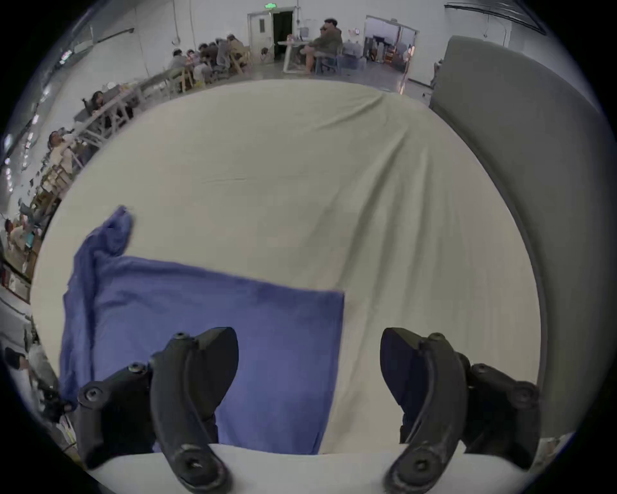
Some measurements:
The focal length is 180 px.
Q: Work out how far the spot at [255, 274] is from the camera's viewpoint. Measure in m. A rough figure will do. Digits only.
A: 0.21
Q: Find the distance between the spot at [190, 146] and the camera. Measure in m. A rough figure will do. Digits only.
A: 0.35
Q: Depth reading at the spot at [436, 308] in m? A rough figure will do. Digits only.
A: 0.20
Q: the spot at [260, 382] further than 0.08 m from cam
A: yes
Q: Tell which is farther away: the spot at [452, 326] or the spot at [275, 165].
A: spot at [275, 165]
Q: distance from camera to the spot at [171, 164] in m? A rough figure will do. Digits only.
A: 0.32
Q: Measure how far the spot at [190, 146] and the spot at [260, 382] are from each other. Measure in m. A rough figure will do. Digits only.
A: 0.51
